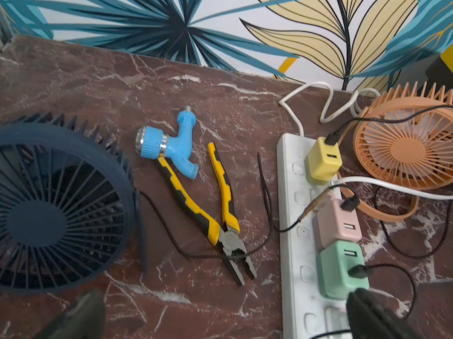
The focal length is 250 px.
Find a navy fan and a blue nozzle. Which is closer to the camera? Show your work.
Navy fan: pixel (28, 213), depth ≈ 17.9 cm
Blue nozzle: pixel (173, 144), depth ≈ 32.6 cm
Comparison: 17.9 < 32.6
Closer: navy fan
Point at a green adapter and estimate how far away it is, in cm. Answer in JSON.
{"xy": [339, 271], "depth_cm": 23.2}
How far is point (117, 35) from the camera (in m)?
0.46
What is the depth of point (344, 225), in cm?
25.4
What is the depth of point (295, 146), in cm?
36.6
